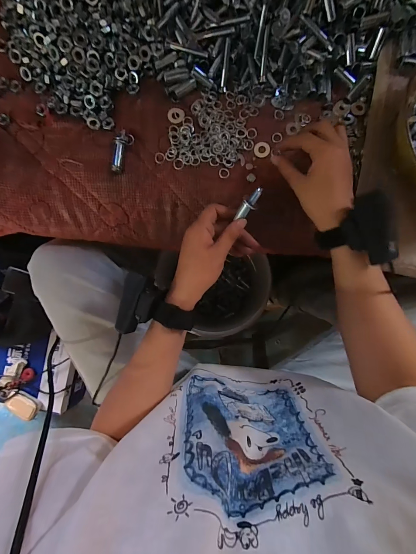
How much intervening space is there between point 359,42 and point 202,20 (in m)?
0.207

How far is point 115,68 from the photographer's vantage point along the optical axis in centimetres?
36.0

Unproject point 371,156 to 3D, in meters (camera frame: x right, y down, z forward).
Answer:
(0.213, -0.158, 0.358)

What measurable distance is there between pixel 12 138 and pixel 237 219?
31.8cm

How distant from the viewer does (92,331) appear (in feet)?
1.294

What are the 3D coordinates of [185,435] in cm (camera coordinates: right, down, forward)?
(-2.0, 14.7, 25.4)

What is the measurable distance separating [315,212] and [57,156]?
1.112ft

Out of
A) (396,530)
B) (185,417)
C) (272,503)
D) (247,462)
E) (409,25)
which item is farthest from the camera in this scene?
(409,25)

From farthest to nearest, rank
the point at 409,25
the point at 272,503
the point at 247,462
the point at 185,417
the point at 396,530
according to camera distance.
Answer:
the point at 409,25 > the point at 185,417 > the point at 247,462 > the point at 272,503 > the point at 396,530

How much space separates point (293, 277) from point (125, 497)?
0.624 meters

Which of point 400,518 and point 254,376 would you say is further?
point 254,376

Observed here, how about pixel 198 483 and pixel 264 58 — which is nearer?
pixel 198 483

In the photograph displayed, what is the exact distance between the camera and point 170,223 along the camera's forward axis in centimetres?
39.1

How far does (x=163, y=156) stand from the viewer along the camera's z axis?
0.370 m

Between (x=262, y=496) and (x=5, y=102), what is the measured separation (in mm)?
538

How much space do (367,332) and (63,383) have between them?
0.576 metres

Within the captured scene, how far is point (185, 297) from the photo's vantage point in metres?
0.308

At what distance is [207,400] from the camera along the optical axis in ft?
1.029

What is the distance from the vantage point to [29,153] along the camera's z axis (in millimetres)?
364

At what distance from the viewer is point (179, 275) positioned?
319mm

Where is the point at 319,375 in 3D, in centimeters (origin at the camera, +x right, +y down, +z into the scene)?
(17.2, 15.2, 42.3)

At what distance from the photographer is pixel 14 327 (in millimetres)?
544

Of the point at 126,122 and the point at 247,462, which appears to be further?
the point at 126,122
